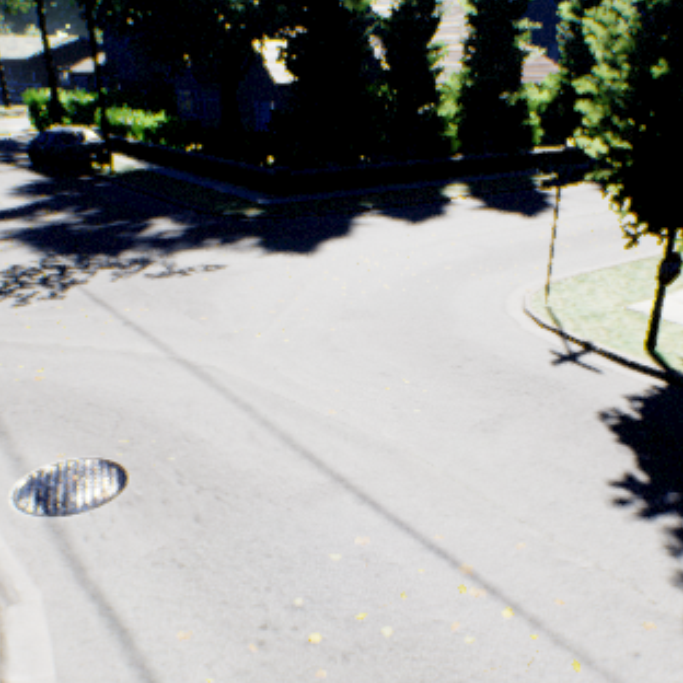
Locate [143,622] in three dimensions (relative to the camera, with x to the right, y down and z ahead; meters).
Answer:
(-1.58, 2.28, 5.56)

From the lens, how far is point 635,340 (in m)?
11.2

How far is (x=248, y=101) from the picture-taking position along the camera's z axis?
42750mm

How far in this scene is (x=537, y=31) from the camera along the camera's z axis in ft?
207

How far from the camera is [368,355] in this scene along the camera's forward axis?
10890 mm

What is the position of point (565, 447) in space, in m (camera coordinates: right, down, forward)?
(2.69, 1.28, 8.12)

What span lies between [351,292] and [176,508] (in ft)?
25.2

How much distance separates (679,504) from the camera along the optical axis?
6.96 meters

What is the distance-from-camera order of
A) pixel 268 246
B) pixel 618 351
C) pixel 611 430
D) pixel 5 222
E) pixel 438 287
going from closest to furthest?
pixel 611 430 < pixel 618 351 < pixel 438 287 < pixel 268 246 < pixel 5 222

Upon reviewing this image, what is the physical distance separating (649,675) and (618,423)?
425 cm

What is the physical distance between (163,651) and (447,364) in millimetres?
6373

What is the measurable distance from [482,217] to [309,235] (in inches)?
224

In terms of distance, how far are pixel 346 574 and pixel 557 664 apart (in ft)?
6.29

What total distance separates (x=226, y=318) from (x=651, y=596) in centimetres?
875

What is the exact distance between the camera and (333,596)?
579 centimetres

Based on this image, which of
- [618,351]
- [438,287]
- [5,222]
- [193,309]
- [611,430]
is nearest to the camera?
[611,430]

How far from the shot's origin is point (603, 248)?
1760 centimetres

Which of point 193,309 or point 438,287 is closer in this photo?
point 193,309

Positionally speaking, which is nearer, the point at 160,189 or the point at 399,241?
the point at 399,241

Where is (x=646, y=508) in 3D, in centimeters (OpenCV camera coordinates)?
(315, 173, 690)

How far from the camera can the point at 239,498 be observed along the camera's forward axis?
286 inches

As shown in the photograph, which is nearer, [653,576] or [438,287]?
[653,576]

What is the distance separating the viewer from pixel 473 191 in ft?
83.0
